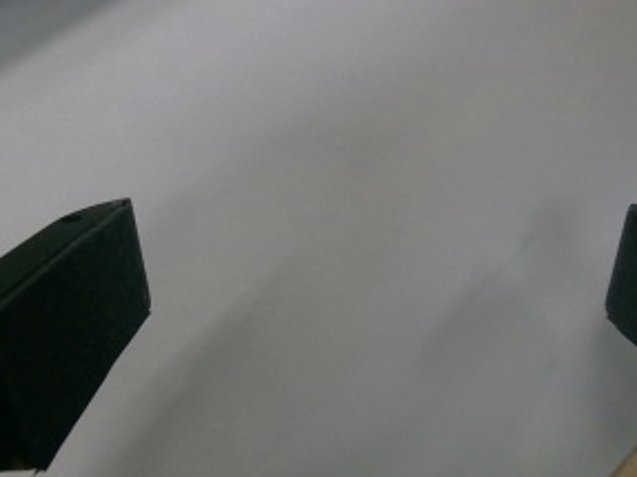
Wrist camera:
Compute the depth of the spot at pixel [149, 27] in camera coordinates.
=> 6.7 in, roughly.
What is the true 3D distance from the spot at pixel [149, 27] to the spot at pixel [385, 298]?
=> approx 5.0 in
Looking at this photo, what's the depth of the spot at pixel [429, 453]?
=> 4.0 in.
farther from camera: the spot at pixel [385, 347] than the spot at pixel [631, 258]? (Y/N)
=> Y
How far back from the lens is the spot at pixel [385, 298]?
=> Its depth is about 4.6 in.
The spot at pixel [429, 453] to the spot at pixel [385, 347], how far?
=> Straight line: 1.0 in.
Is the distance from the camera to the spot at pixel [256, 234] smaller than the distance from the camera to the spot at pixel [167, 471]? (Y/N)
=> N
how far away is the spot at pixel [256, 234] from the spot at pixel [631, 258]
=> I'd say 3.4 in.
